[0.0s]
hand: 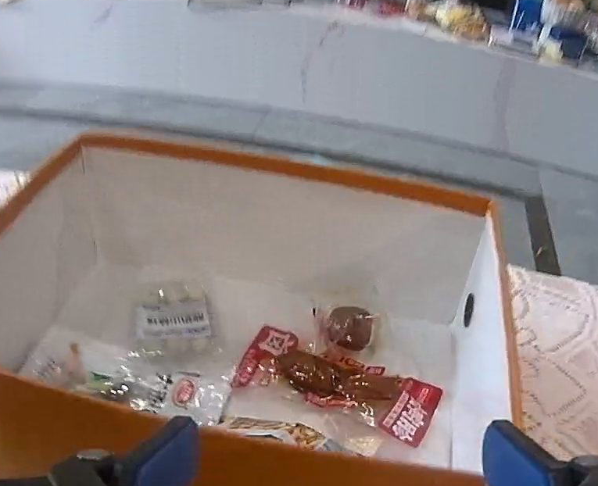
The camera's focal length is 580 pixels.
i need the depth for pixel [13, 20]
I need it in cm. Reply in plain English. Around 166.4 cm.
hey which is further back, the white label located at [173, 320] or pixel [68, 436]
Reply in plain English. The white label located at [173, 320], by depth.
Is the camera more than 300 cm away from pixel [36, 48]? No
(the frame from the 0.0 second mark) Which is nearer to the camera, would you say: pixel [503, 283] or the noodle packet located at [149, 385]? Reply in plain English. I'd say pixel [503, 283].
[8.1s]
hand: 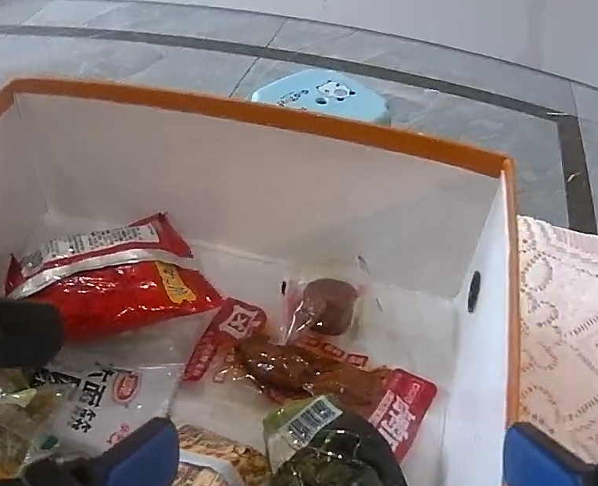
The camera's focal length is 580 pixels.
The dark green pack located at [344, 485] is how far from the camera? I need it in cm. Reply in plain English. About 23.4 cm from the camera.
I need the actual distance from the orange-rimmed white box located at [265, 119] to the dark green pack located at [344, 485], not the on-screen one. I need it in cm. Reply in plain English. I get 17.8 cm.
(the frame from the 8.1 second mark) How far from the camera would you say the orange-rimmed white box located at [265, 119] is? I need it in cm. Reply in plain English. Close to 29.2 cm.
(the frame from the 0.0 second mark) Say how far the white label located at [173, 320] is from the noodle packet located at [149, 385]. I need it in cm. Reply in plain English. Approximately 4.8 cm.
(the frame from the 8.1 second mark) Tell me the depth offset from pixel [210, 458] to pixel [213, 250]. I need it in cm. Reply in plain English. About 13.5 cm further away.
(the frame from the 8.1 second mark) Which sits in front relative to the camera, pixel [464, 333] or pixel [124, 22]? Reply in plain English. Pixel [464, 333] is closer to the camera.
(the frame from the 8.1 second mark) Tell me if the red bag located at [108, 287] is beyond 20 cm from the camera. Yes
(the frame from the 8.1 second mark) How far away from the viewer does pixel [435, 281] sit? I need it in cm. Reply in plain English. About 33.6 cm from the camera.
